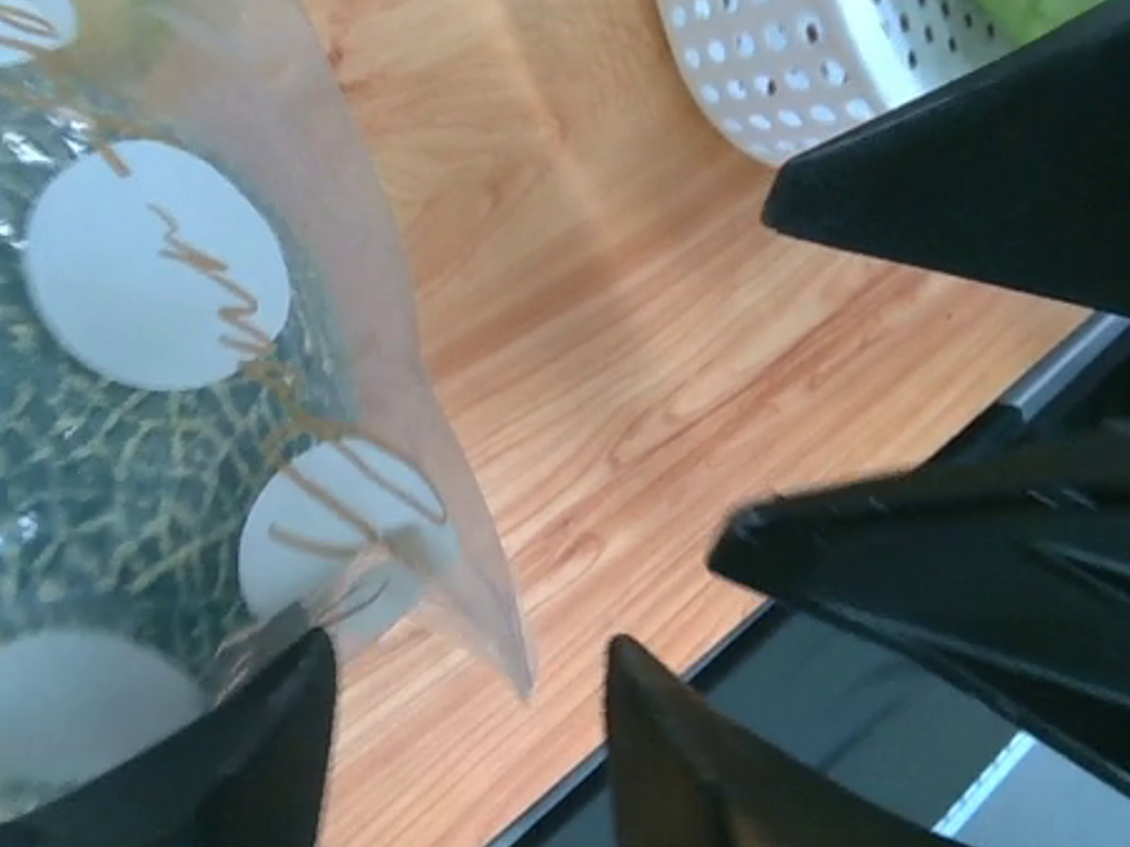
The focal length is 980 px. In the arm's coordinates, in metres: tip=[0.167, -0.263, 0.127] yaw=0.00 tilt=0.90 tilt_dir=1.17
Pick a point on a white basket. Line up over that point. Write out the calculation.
White basket: at (800, 33)
Spot straight below the gripper: (278, 585)
Offset right in the picture ≈ 0.105 m
Offset up in the picture ≈ 0.131 m
Picture right, in the arm's axes = (cos(yaw), sin(yaw)) = (cos(0.00), sin(0.00)) = (1.000, 0.000)
Picture up, in the arm's axes = (-sin(yaw), cos(yaw)) = (0.000, 1.000)
Move = offset right · picture right + offset up · picture up = 0.105 · (1.000, 0.000) + 0.131 · (0.000, 1.000) = (0.105, 0.131) m
Goal = tip + move = (0.167, -0.263) + (0.105, 0.131) = (0.272, -0.132) m
Distance to move = √(0.105² + 0.131²) = 0.168 m
Lined up before moving (within 0.02 m)? 0.168 ≥ 0.02, so no
